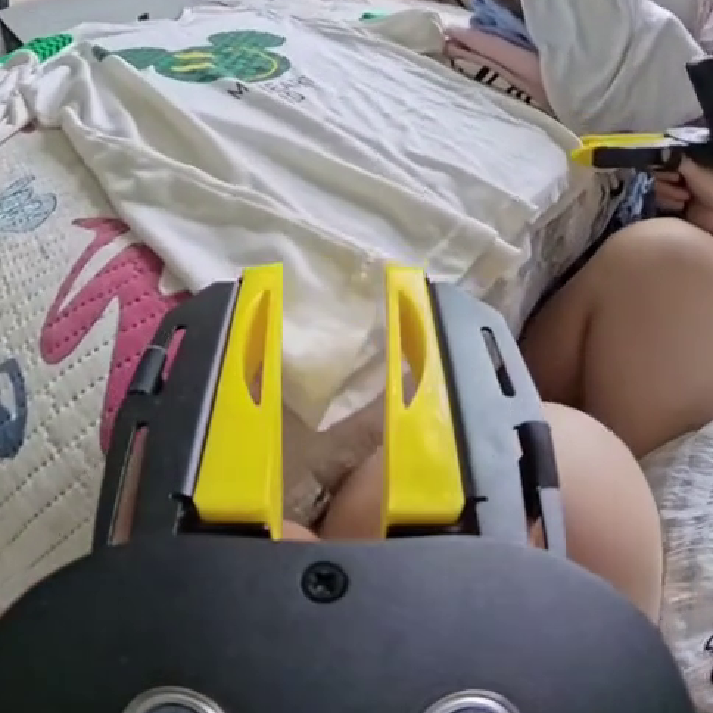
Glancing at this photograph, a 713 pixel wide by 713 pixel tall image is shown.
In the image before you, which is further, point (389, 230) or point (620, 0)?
point (620, 0)

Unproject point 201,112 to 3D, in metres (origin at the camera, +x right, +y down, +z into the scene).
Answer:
(-0.125, -0.189, 0.275)

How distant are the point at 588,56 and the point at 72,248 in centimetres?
61.5

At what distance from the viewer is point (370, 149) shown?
28.6 centimetres

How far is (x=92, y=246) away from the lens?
0.201 m

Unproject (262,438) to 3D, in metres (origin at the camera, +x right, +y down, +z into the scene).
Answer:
(-0.017, 0.016, 0.077)

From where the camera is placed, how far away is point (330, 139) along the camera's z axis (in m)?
0.284

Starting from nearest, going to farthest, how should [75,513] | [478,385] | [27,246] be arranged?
[478,385] < [75,513] < [27,246]

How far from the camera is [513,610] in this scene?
0.166 feet

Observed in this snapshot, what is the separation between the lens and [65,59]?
0.323m

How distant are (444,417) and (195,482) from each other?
0.048m

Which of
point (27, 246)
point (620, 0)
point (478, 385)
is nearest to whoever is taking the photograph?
point (478, 385)

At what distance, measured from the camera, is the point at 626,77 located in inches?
15.22

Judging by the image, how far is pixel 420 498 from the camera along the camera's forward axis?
0.230 feet

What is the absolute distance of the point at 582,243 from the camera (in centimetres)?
46.3

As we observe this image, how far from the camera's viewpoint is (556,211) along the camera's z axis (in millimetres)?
352

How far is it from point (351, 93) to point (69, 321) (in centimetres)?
33.0

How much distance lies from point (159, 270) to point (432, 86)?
14.98 inches

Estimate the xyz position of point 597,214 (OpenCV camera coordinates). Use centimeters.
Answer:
(31.3, -16.6, 46.0)

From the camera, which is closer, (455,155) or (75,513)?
(75,513)

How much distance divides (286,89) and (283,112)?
6.0 centimetres

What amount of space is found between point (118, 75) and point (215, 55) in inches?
4.90

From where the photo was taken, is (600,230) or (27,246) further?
(600,230)
